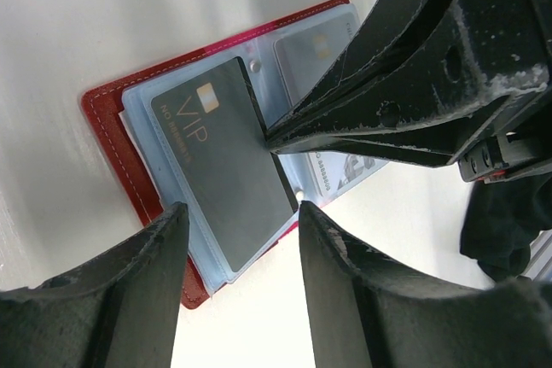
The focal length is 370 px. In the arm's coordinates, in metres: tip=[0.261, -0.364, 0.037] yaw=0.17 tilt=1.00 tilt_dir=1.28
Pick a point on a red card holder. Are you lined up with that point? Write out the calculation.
Red card holder: at (101, 105)
Spot straight below the gripper: (217, 205)
Error right in the picture ≈ -0.048 m
Error up in the picture ≈ 0.042 m
Picture right, in the arm's axes = (cos(yaw), sin(yaw)) = (cos(0.17), sin(0.17)) = (0.986, 0.169)
Picture up, in the arm's axes = (-sin(yaw), cos(yaw)) = (-0.169, 0.986)
Move = error right × picture right + error up × picture up = -0.048 × (0.986, 0.169) + 0.042 × (-0.169, 0.986) = (-0.054, 0.033) m
Goal = tip + move = (0.261, -0.364) + (-0.054, 0.033) = (0.207, -0.331) m
Distance to move = √((-0.054)² + 0.033²) = 0.063 m
Lined up (within 0.02 m)? 0.063 ≥ 0.02, so no
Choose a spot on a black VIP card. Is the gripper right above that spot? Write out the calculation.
Black VIP card: at (205, 111)
Spot straight below the gripper: (217, 205)
Error right in the picture ≈ -0.006 m
Error up in the picture ≈ 0.042 m
Picture right, in the arm's axes = (cos(yaw), sin(yaw)) = (cos(0.17), sin(0.17)) = (0.986, 0.169)
Picture up, in the arm's axes = (-sin(yaw), cos(yaw)) = (-0.169, 0.986)
Move = error right × picture right + error up × picture up = -0.006 × (0.986, 0.169) + 0.042 × (-0.169, 0.986) = (-0.013, 0.040) m
Goal = tip + move = (0.261, -0.364) + (-0.013, 0.040) = (0.248, -0.324) m
Distance to move = √((-0.013)² + 0.040²) = 0.042 m
Lined up (within 0.02 m)? 0.042 ≥ 0.02, so no
